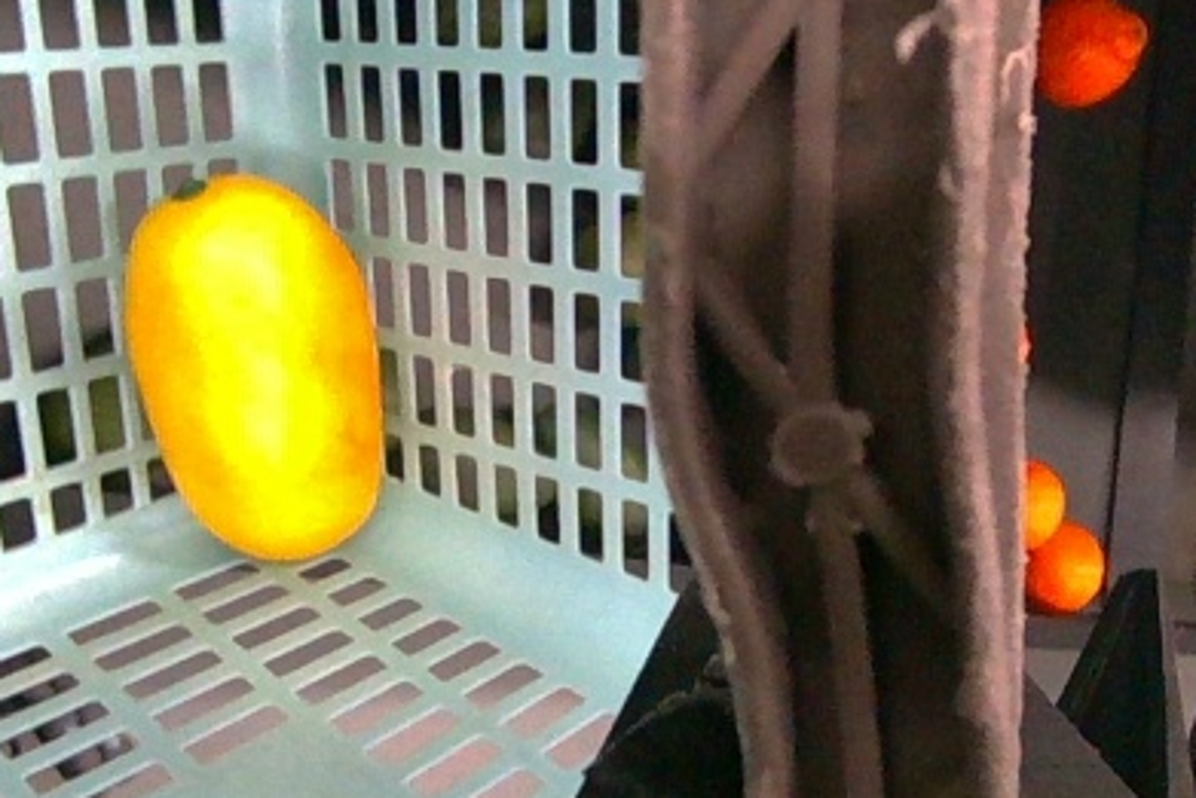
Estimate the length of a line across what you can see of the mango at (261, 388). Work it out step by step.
Actual span ≈ 10.3 cm
Endpoints: (219, 175), (296, 562)
Apparent span = √((296 − 219)² + (562 − 175)²) = 395 px
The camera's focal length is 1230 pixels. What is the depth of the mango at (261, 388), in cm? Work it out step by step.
Distance = focal length × actual span / apparent span = 1230 × 10.3 / 395 = 32.1 cm
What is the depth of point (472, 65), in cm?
30.8
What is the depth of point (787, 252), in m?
0.070
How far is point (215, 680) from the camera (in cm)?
29.8
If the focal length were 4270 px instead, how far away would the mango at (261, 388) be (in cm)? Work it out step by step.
Distance = focal length × actual span / apparent span = 4270 × 10.3 / 395 = 111.3 cm
